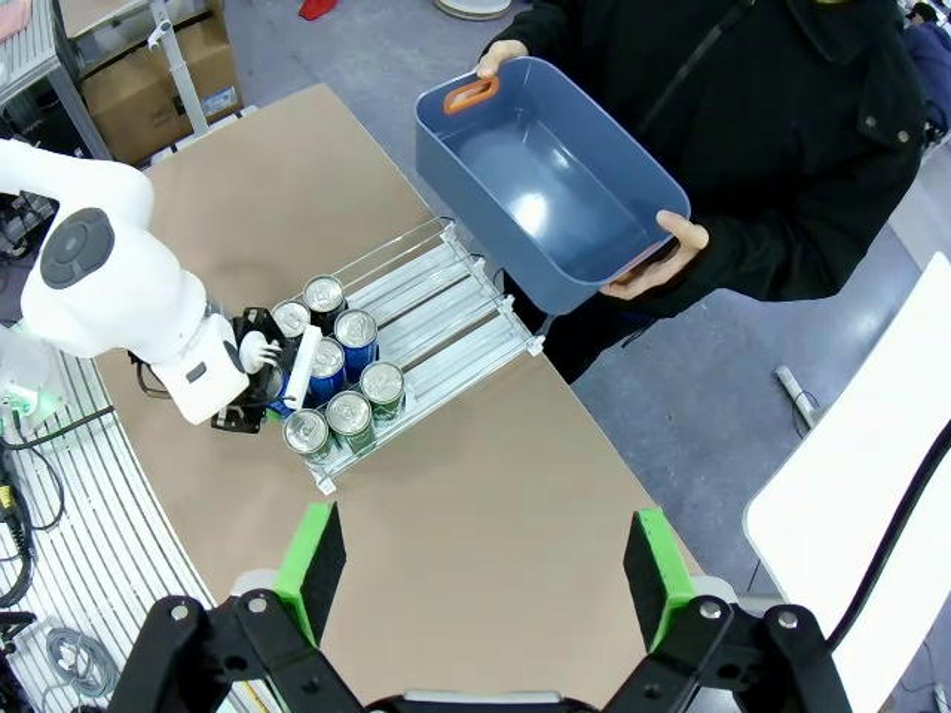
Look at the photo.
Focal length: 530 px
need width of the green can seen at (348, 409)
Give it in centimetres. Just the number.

4.9

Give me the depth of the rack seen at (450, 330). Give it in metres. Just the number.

0.789

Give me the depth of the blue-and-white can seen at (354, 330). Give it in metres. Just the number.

0.625

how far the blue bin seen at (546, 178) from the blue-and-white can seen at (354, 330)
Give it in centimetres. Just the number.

29.4

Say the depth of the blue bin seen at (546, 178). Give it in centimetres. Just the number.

61.5

